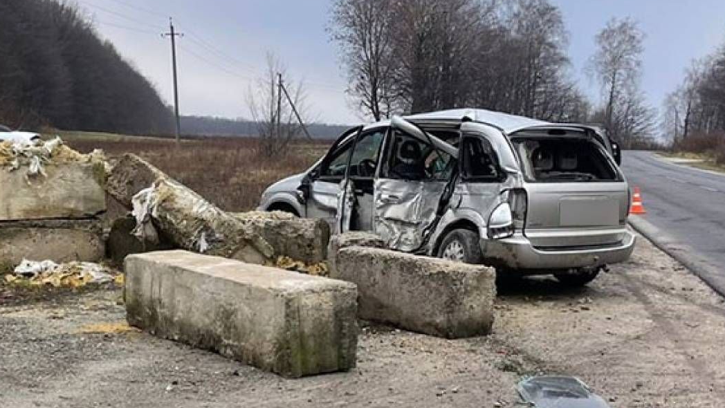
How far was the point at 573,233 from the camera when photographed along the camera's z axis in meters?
8.61

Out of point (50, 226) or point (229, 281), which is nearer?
point (229, 281)

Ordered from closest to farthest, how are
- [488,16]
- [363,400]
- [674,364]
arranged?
[363,400]
[674,364]
[488,16]

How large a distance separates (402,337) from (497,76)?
42197 mm

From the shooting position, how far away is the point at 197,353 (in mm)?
6369

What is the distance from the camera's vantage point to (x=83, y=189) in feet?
33.3

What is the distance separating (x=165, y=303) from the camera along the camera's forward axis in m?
6.80

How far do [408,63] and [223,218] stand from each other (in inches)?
1013

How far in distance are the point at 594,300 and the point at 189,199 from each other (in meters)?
4.55

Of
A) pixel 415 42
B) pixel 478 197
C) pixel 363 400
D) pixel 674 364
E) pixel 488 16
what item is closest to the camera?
pixel 363 400

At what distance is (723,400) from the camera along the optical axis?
5.60 meters

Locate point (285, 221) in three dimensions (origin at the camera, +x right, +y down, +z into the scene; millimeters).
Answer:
(-917, 210, 10276)

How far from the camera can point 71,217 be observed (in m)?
10.1

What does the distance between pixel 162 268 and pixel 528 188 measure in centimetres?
359

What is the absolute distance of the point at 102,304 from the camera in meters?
8.34

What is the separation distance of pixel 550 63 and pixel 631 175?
36.5 metres

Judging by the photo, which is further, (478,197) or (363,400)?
(478,197)

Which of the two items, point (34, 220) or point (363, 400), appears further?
point (34, 220)

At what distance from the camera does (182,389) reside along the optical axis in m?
5.54

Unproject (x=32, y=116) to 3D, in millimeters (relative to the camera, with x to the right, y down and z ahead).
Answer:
(-29210, -7741, 76394)

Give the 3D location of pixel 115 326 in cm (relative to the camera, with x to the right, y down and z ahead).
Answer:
(-209, 103, 732)

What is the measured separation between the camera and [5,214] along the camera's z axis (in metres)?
9.79

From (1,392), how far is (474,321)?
366cm
